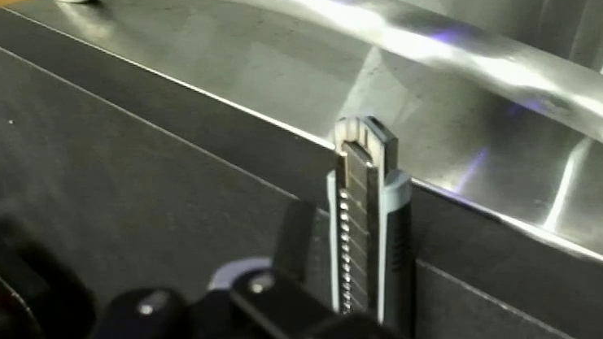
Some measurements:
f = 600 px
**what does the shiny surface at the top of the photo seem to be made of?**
it looks like it's made of metal.

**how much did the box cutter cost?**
the photo can't tell you what it cost.

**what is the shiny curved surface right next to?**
a flat dark surface

**Which is the more faraway one, the spot at pixel 93,236 or the spot at pixel 549,199? Answer in a sentence.**
The spot at pixel 93,236, it's more distant.

**Depth to the utility knife located at 373,231, please. Tell me briefly.**
21.2 centimetres from the camera.

**Looking at this photo, is the spot located at 423,39 or the spot at pixel 243,20 farther from where the picture was taken? Answer in a sentence.**
I think the spot at pixel 243,20.

